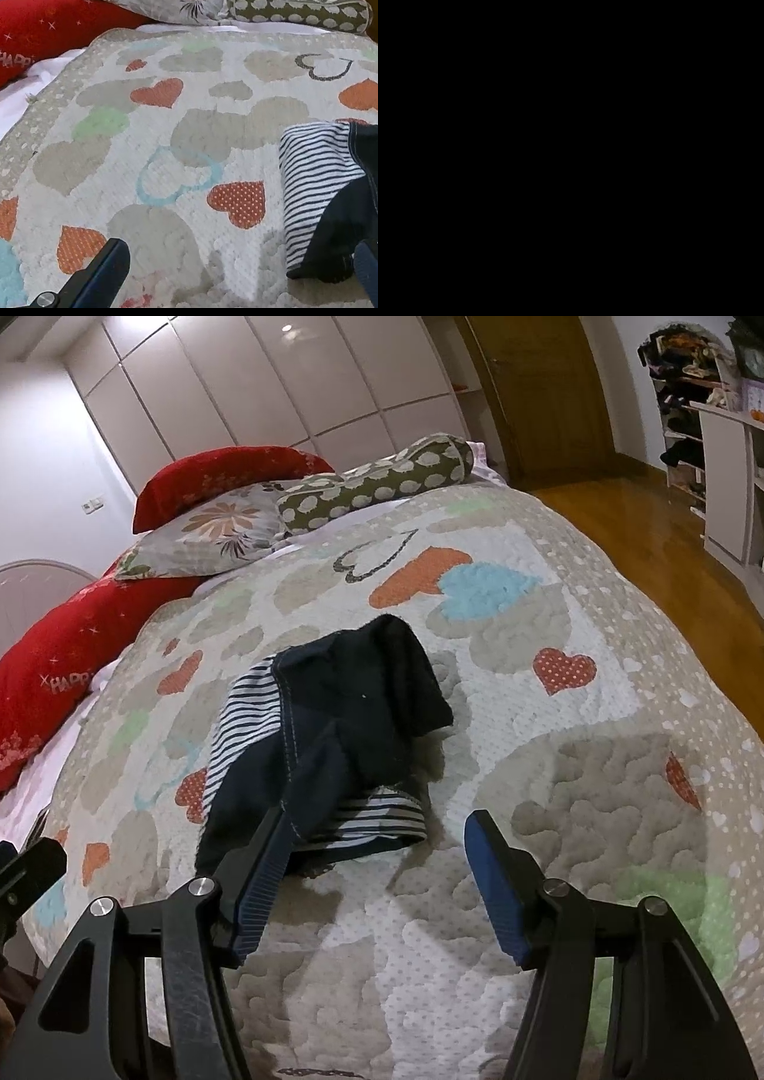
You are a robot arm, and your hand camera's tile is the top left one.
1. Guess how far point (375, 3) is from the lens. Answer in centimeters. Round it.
Close to 193 cm.
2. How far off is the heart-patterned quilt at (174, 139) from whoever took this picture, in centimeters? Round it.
It's 35 cm away.
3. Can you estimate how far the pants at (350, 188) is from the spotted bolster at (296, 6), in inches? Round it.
Around 25 in.
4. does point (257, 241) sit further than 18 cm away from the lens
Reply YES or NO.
YES
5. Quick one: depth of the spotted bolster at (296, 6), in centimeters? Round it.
I'd estimate 62 cm.
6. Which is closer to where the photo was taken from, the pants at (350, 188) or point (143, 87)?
That's the pants at (350, 188).
